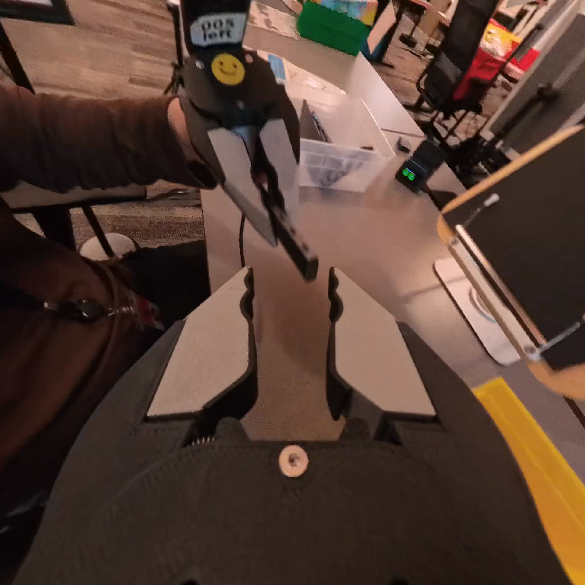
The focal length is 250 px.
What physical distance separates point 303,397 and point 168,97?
38.3 centimetres

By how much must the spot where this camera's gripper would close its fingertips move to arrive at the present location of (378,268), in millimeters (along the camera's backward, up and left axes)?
(-317, 31, -165)

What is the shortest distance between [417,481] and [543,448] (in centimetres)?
35.6

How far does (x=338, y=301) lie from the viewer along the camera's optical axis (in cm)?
10.4

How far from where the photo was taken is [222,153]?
7.62 inches

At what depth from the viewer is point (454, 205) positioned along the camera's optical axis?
0.441 meters

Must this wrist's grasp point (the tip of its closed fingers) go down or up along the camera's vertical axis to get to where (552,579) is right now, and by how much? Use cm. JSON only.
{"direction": "down", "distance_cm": 6.0}

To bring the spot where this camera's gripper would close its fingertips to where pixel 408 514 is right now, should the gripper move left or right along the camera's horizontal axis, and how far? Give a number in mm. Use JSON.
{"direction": "right", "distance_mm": 21}

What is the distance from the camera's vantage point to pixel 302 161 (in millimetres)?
471

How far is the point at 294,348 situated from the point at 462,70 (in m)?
2.804

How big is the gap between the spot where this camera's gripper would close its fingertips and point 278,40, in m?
1.193

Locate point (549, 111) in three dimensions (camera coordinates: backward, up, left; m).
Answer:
(-0.653, 0.482, -0.683)

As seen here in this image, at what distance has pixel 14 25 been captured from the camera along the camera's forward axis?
175.6 centimetres

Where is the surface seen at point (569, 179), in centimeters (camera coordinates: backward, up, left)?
(-35.2, 16.3, -39.7)

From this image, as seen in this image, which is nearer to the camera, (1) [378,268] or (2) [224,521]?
(2) [224,521]

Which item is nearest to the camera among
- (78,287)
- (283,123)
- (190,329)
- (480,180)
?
(190,329)

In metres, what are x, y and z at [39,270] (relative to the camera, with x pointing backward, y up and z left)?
(-0.295, 0.027, 0.304)

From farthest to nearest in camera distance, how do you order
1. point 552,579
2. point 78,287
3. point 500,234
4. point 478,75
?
point 478,75, point 500,234, point 78,287, point 552,579

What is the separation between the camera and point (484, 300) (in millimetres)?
393

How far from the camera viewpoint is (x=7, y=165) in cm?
29.2

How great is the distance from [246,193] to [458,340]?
1.449ft

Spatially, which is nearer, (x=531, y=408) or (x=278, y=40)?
(x=531, y=408)

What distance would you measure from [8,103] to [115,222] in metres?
1.097

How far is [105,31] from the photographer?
2.050m

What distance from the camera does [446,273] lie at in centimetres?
51.2

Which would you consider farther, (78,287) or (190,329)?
(78,287)

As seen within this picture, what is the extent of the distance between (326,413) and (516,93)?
3.466 feet
